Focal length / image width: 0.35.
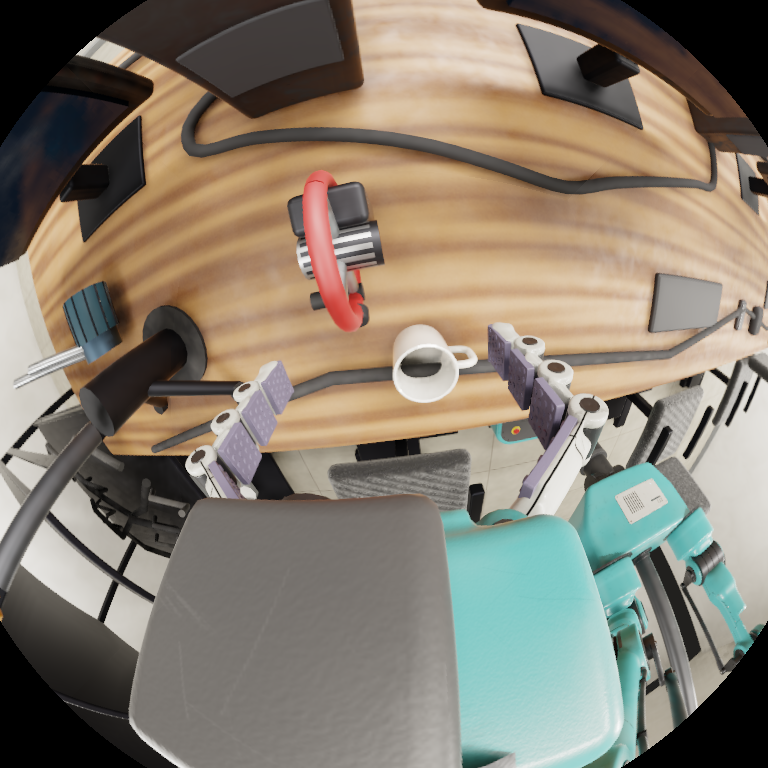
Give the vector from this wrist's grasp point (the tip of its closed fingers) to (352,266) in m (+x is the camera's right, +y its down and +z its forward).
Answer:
(-0.028, -0.090, 0.075)

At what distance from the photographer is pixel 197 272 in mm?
363

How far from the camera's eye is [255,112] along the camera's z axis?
21.3 cm

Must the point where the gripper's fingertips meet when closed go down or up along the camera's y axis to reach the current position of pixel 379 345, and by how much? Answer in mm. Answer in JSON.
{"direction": "up", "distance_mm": 48}

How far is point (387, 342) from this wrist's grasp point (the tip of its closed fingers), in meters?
0.293

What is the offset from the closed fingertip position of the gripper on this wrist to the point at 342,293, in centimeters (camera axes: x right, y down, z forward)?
(-3.0, -5.0, 3.6)

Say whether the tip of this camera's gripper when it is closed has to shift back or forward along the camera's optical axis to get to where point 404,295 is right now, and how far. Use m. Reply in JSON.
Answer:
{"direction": "forward", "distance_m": 0.248}

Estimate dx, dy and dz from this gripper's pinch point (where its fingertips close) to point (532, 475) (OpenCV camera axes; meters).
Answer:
(0.037, 0.037, -0.090)

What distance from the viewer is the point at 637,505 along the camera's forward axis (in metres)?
0.454

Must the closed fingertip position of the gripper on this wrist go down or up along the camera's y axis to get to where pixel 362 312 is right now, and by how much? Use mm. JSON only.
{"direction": "up", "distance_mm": 59}

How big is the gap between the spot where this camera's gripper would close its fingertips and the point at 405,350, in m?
0.207

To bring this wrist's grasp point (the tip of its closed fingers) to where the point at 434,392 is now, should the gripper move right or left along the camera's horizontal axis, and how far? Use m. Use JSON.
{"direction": "right", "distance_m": 0.074}

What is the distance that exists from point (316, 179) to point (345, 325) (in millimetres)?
119

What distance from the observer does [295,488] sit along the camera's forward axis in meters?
1.805

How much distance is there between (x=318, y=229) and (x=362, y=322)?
13.5cm

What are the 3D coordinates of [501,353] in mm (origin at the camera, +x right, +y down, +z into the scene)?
(56, -15, 121)

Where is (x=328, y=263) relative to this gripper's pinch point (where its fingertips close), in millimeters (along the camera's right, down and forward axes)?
(-37, -65, 16)

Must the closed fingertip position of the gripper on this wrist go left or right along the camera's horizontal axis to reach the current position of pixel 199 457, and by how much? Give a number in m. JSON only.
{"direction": "left", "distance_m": 0.072}

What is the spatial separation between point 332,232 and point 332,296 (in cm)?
6.8

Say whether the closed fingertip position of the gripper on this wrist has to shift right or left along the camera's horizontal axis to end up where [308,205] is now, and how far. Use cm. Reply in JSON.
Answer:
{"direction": "left", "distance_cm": 5.1}
